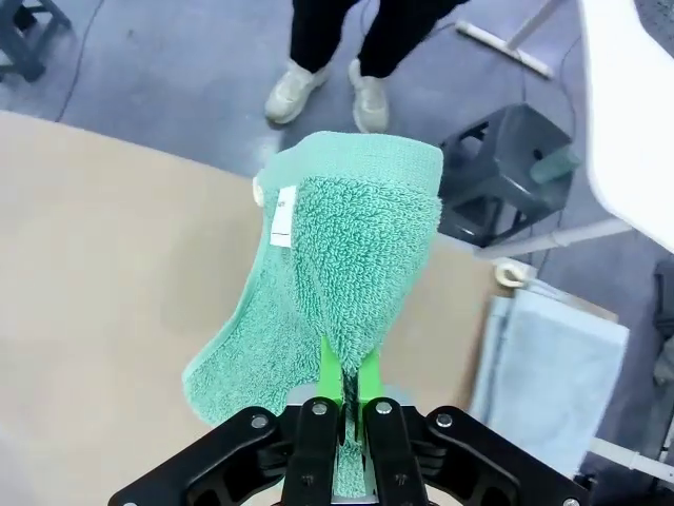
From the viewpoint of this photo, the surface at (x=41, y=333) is 27.3 cm away.
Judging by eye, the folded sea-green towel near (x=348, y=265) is 13.2 cm from the camera.
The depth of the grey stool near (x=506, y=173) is 88.8 cm.
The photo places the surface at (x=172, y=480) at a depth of 7.4 cm.
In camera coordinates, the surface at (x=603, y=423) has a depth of 134.6 cm.
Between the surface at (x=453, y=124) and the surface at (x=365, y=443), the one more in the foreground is the surface at (x=365, y=443).
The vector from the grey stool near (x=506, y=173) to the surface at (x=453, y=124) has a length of 55.7 cm.
